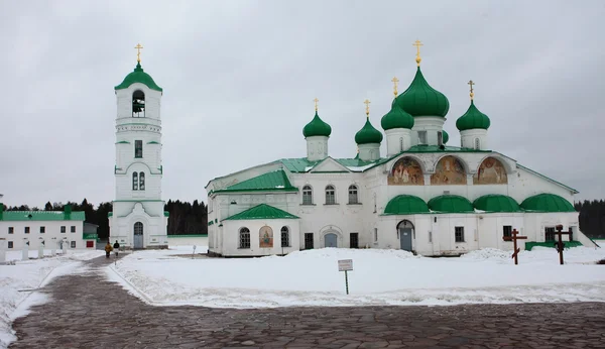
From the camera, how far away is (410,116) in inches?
1371

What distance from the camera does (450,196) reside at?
32594 millimetres

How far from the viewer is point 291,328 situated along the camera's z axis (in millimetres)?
10008

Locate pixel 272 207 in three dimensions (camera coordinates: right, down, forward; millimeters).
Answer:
(-1764, 1944, 34406)

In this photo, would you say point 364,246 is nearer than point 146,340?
No

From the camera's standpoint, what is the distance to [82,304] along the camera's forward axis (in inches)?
536

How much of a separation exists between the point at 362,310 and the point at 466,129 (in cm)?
2658

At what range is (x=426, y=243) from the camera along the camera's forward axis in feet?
103

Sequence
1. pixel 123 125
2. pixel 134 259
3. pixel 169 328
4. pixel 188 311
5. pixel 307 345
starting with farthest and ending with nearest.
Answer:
pixel 123 125
pixel 134 259
pixel 188 311
pixel 169 328
pixel 307 345

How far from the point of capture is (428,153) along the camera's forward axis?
33.1 meters

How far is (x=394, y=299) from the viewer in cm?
1328

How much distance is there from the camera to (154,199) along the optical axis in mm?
50094

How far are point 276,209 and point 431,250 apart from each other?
9146mm

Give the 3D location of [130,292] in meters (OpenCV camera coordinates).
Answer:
(-4.74, 3.24, 15.98)

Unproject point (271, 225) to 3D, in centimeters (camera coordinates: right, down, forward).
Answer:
(-176, 291, 3319)

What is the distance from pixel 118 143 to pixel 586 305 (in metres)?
43.2

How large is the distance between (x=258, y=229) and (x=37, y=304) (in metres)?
19.9

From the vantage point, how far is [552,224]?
32.5 metres

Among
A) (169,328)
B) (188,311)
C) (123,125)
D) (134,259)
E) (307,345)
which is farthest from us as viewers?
(123,125)

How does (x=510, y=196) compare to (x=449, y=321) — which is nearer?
(x=449, y=321)

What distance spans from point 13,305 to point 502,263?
17.5 meters

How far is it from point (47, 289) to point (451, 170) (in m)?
23.6

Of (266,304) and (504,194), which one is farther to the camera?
(504,194)
